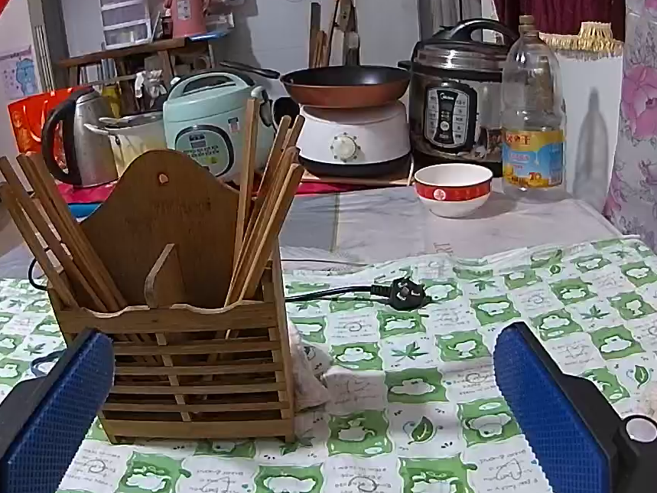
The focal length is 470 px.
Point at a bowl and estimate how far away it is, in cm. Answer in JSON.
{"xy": [450, 188], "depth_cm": 64.5}
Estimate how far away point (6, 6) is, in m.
1.939
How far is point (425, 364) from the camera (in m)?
0.356
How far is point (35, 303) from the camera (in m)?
0.509
